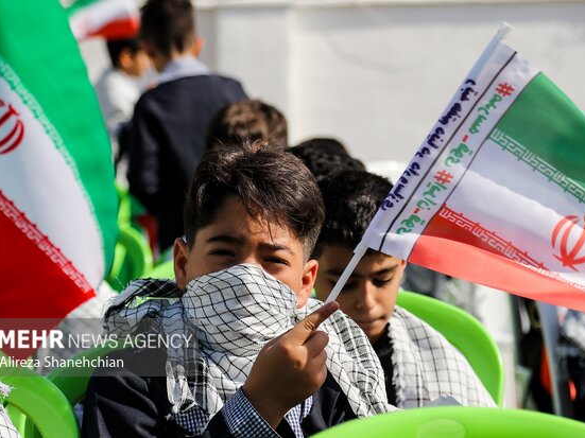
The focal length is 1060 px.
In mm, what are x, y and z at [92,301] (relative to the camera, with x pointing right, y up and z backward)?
(-534, -222, -2828)

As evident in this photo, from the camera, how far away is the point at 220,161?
2.21m

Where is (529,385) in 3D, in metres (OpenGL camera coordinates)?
(0.82, -0.57, -3.64)

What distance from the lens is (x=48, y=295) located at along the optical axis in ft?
7.87

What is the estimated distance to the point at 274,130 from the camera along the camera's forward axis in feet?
12.2

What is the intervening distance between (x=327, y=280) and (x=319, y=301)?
32 centimetres

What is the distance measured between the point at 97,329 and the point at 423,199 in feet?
3.48

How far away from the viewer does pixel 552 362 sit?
3.23m

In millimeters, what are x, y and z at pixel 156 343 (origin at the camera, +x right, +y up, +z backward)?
(-261, -239, -2029)

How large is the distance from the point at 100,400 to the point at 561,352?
1770 millimetres

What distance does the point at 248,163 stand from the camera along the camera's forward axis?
2.19m

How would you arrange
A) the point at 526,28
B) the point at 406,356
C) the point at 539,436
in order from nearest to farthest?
the point at 539,436 → the point at 406,356 → the point at 526,28

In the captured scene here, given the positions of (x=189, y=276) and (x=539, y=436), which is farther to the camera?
(x=189, y=276)

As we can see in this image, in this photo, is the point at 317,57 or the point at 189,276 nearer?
the point at 189,276

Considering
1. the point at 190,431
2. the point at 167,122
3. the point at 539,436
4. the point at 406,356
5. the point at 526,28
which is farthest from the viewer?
the point at 526,28

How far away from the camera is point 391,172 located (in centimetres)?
470

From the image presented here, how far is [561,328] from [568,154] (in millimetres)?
1330

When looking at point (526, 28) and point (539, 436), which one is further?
point (526, 28)

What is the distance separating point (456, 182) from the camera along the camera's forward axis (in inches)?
82.3

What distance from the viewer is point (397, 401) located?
246cm

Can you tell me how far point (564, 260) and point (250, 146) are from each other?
2.36 ft

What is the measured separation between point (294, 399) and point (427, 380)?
0.76m

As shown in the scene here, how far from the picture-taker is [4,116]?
2468 mm
